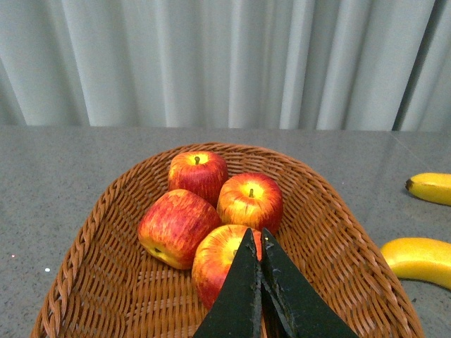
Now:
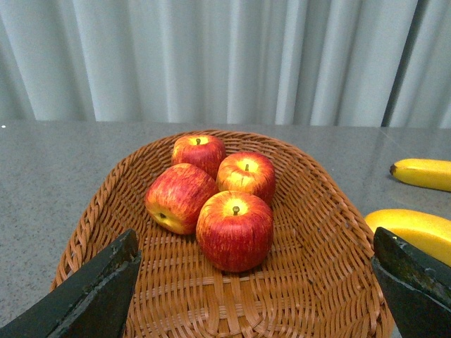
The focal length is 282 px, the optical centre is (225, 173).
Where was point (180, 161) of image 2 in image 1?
[177, 184]
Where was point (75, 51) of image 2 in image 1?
[66, 52]
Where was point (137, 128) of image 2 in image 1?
[134, 134]
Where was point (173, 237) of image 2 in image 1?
[170, 271]
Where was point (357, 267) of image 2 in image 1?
[381, 325]
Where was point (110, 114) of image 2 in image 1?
[104, 118]
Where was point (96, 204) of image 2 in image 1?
[82, 242]
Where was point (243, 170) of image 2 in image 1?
[247, 196]
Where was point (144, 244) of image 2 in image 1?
[138, 281]
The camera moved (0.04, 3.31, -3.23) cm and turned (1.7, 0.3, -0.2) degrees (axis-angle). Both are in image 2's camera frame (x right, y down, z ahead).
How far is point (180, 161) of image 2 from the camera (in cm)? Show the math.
Match in image 1: (177, 184)
Lens distortion: small
Corrected for the turn = (177, 184) rotated by (-1.7, -0.3, 0.2) degrees = (175, 192)
Shift in y = 192 - 161 = 31 px
Pixels from centre = 192 - 173 = 19 px
Depth = (focal length * move down - pixels from centre * move ahead) / shift = (282 * 3.31 - 19 * (-3.23)) / 31 = (933.42 - (-61.37)) / 31 = 994.79 / 31 = 32.1 cm
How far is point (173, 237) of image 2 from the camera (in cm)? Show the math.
Match in image 1: (170, 271)
Lens distortion: small
Corrected for the turn = (170, 271) rotated by (-1.7, -0.3, 0.2) degrees = (167, 280)
Shift in y = 280 - 237 = 43 px
Pixels from centre = 280 - 173 = 107 px
Depth = (focal length * move down - pixels from centre * move ahead) / shift = (282 * 3.31 - 107 * (-3.23)) / 43 = (933.42 - (-345.61)) / 43 = 1279.03 / 43 = 29.7 cm
